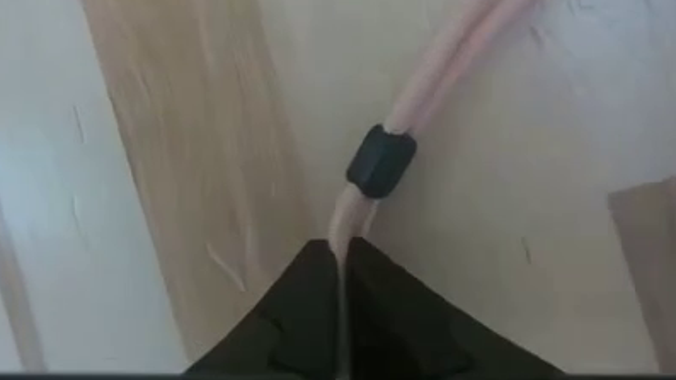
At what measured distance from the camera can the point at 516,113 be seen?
0.100m

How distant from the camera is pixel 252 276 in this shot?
113mm

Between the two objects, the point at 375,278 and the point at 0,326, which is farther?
the point at 0,326

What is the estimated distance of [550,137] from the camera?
100 mm

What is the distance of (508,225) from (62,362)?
0.102 m

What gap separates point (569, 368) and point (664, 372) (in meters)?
0.015

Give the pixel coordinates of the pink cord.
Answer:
(346, 205)

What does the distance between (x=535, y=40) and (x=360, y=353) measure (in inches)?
2.40

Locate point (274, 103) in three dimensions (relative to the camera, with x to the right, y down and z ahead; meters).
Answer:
(-0.013, -0.017, 0.108)

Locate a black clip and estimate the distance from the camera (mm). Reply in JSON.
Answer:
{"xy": [383, 162], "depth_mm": 100}

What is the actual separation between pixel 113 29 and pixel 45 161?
0.034 meters

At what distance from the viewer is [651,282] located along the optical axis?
0.333ft

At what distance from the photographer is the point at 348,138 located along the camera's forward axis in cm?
10.7

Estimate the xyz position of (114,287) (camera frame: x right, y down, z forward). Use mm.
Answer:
(-49, 21, 119)

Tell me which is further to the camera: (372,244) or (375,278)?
(372,244)

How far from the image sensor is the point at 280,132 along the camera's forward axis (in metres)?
0.109

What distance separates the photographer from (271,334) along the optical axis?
6.7cm

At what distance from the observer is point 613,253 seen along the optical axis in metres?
0.102
